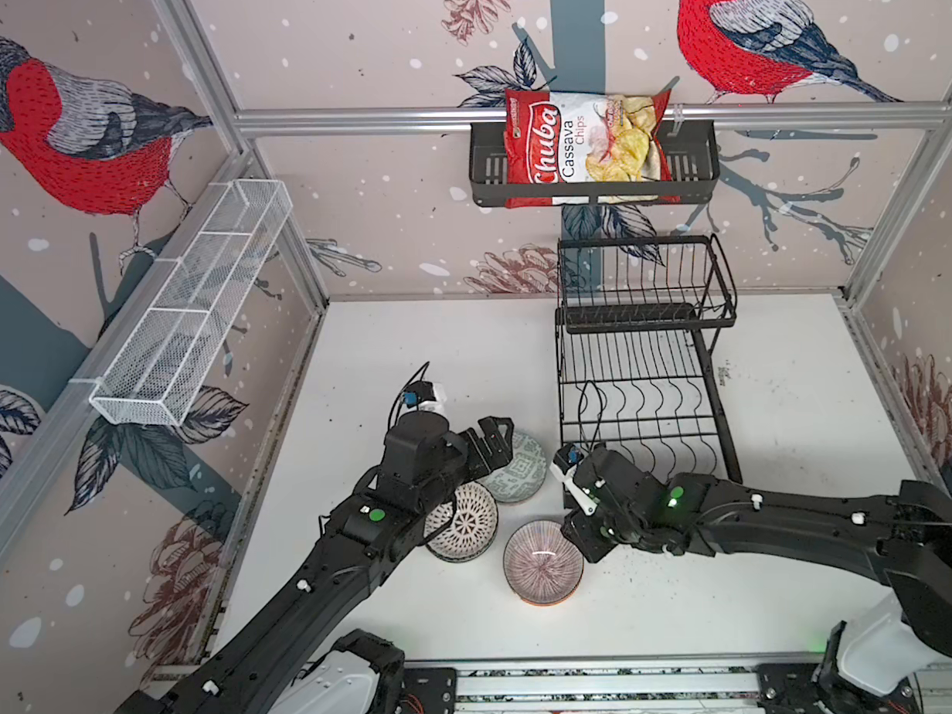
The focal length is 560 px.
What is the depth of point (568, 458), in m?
0.753
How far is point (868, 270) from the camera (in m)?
1.204
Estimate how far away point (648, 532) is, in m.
0.626
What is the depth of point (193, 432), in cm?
87.0
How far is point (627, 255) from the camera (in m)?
1.218
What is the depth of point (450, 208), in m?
1.104
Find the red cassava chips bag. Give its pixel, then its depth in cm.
(551, 137), 88.3 cm
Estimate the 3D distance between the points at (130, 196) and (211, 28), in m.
0.296
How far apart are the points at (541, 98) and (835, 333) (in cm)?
78.0
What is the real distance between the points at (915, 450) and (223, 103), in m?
1.337
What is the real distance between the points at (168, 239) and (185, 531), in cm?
43.3
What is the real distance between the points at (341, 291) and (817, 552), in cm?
108.9
